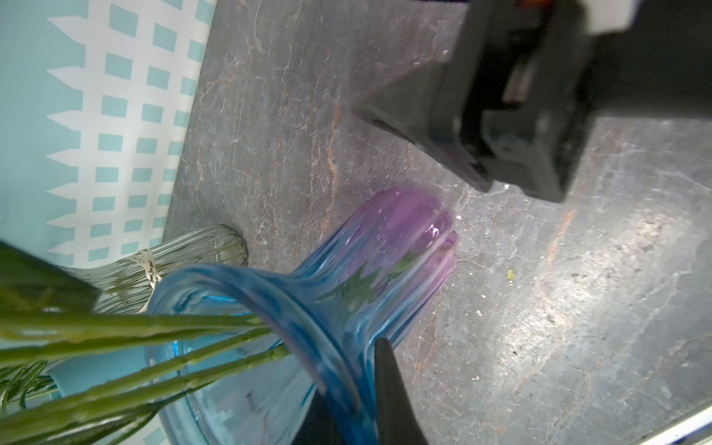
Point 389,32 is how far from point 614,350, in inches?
Roughly 14.4 inches in a straight line.

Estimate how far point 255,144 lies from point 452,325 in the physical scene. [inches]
Around 14.3 inches.

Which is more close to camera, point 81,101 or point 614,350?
Point 614,350, it seems.

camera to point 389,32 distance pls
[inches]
Roughly 10.8 inches from the viewpoint.

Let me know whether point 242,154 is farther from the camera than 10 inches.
yes

